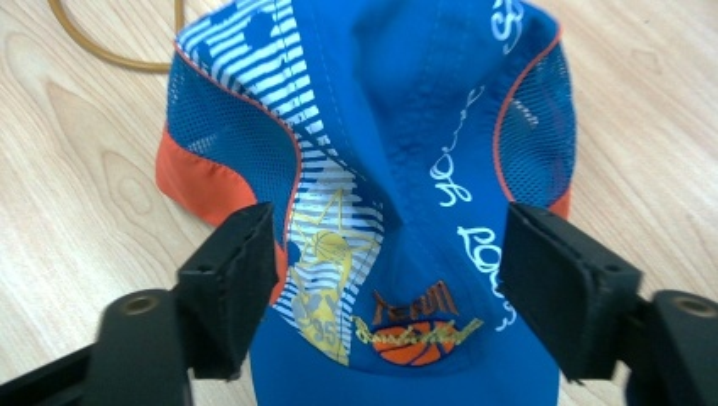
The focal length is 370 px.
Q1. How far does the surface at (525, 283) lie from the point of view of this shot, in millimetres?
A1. 88mm

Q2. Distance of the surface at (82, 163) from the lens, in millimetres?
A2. 203mm

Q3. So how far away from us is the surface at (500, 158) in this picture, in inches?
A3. 5.8in

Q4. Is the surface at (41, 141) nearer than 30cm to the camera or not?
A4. Yes

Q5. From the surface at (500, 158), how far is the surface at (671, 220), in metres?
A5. 0.130m

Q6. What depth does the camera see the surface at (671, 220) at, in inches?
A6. 7.9in

